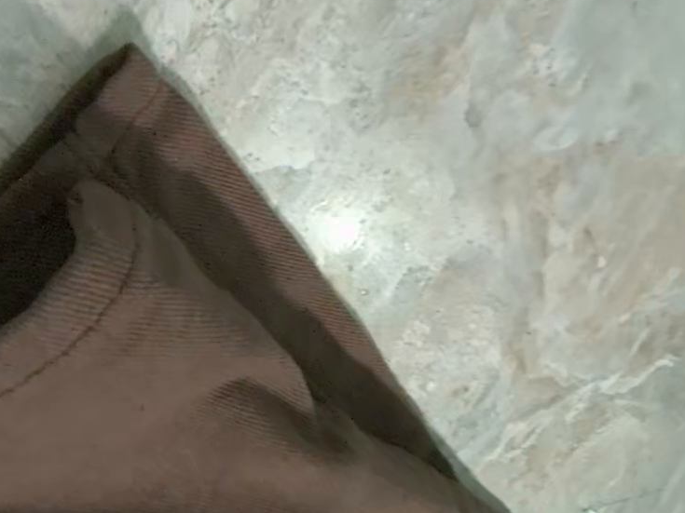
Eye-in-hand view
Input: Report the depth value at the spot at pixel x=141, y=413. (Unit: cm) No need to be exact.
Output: 16
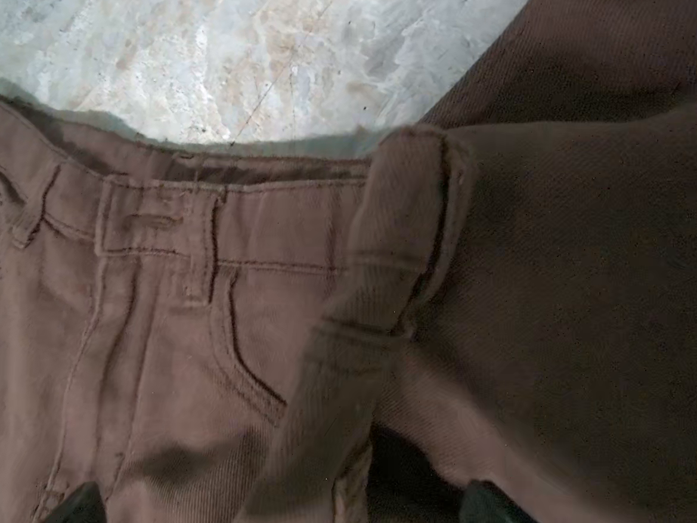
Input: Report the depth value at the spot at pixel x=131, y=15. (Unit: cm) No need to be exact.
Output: 22
